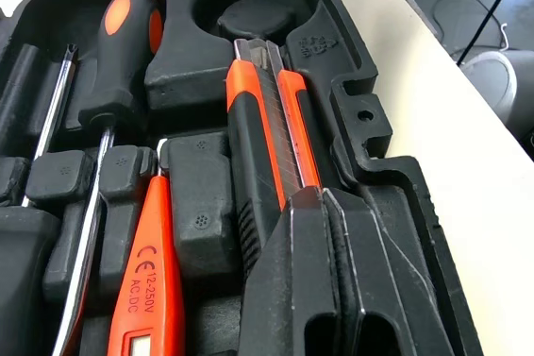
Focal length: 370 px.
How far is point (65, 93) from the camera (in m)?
0.16
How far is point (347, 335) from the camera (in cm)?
5.9
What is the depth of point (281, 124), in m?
0.13
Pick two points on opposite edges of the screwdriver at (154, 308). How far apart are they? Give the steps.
Physical span ≈ 1.8 cm
Opposite edges: (116, 304), (183, 311)
Span in pixels = √((183 − 116)² + (311 − 304)²) = 67 px
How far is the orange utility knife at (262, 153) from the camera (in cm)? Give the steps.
Physical span ≈ 2.6 cm
Opposite edges: (233, 157), (310, 148)
Span in pixels = √((310 − 233)² + (157 − 148)²) = 78 px
Depth = focal length × physical span / span in pixels = 370 × 2.6 / 78 = 12.3 cm
